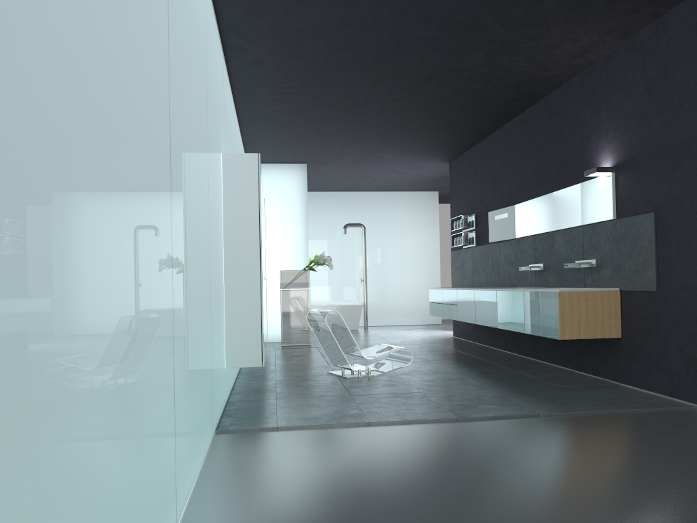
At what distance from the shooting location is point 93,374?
1682 millimetres

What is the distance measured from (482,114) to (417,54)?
2.82 metres

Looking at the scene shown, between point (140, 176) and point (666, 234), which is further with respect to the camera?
point (666, 234)

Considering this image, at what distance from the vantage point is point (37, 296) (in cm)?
129

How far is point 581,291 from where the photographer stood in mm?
6724

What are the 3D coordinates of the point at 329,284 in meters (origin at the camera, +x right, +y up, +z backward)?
(-0.54, -0.27, -16.69)

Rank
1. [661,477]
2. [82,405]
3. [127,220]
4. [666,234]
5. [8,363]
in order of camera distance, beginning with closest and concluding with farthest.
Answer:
[8,363] → [82,405] → [127,220] → [661,477] → [666,234]

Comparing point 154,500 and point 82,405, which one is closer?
point 82,405

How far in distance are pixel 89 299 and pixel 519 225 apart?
8515 millimetres

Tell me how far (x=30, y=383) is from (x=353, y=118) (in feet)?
28.5

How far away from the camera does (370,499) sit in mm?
3391

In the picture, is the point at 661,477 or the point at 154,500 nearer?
the point at 154,500

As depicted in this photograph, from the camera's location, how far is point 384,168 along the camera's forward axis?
1363cm

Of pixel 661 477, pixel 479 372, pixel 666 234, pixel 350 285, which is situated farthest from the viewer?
pixel 350 285

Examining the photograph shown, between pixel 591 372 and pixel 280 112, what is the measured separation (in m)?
5.66

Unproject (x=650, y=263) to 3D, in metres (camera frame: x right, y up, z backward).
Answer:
(3.11, 0.11, -6.21)

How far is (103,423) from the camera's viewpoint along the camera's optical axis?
1.77 m

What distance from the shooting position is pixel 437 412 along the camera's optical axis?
18.2 ft

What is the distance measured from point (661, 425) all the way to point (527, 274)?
4456 mm

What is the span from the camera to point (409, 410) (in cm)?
565

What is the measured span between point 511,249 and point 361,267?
24.1 feet

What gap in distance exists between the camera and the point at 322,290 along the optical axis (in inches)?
656

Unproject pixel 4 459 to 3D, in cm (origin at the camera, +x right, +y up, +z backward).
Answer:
(-64, -34, -112)
